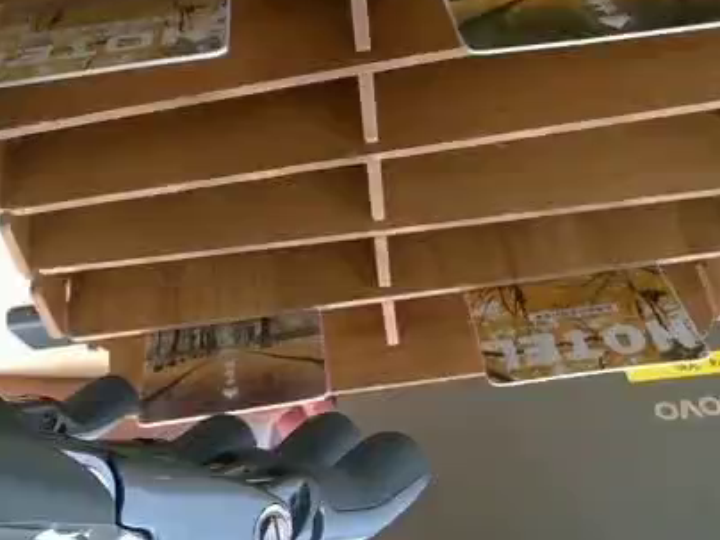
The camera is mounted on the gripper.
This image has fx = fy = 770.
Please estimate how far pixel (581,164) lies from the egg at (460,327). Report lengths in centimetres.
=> can't see any egg
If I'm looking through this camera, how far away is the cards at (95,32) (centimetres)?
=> around 14.3cm
